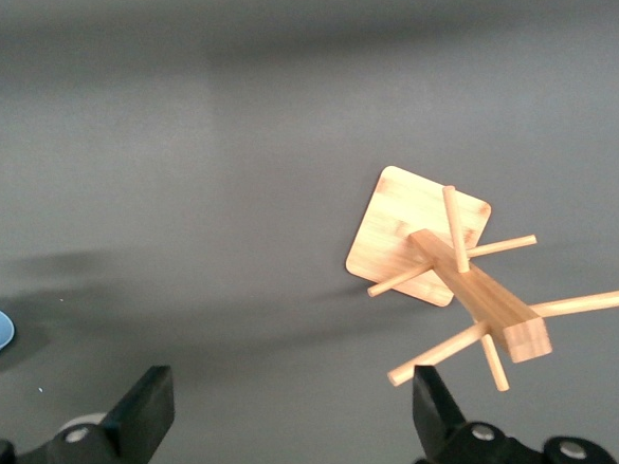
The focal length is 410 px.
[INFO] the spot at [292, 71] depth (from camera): 0.55 m
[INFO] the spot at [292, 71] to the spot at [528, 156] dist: 0.34 m
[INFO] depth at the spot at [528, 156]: 0.55 m
